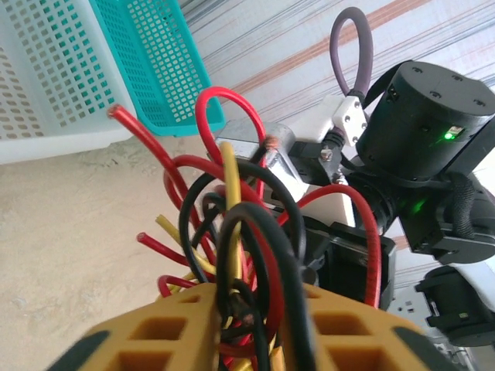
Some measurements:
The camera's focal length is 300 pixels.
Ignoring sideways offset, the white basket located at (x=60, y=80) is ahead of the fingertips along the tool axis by 12.0 inches.
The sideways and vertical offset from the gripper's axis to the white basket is 8.8 inches left and 1.0 inches up.
